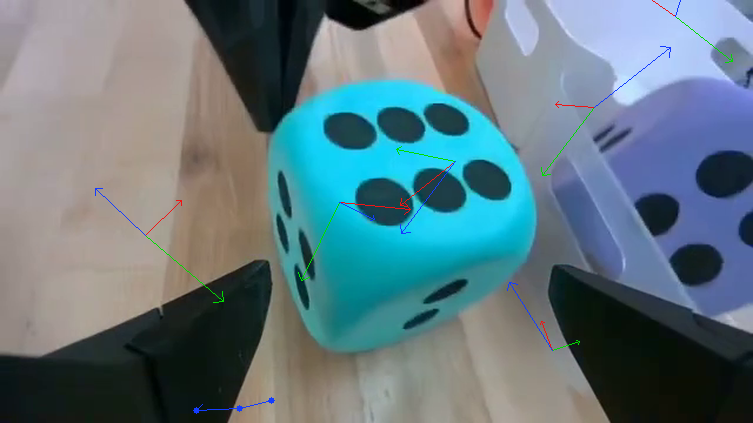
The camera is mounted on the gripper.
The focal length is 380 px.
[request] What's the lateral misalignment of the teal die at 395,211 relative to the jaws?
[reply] left: 0.006 meters
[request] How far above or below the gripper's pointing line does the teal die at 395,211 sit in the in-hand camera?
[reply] up: 0.019 meters
